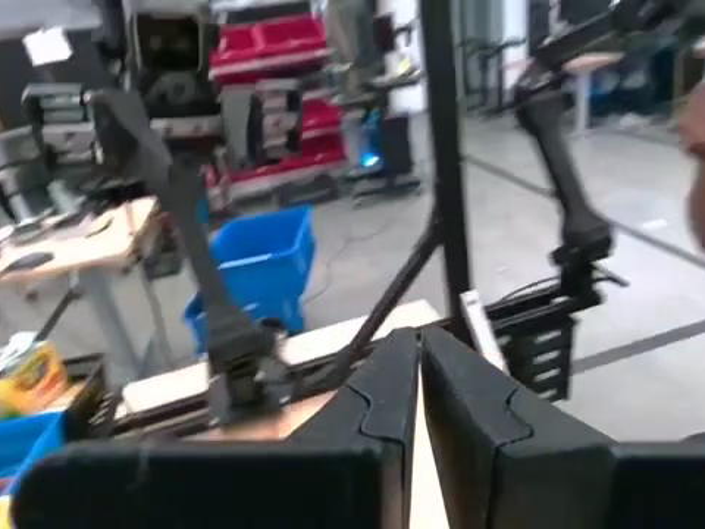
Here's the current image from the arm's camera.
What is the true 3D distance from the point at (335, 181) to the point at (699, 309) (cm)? about 298.6 centimeters
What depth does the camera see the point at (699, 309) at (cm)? about 209.6 centimeters
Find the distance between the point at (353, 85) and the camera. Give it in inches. about 159.0 inches
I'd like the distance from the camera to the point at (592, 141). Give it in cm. about 485.1 centimeters
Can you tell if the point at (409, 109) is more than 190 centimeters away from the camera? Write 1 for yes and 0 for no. 1
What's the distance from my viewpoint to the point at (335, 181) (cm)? about 431.8 centimeters
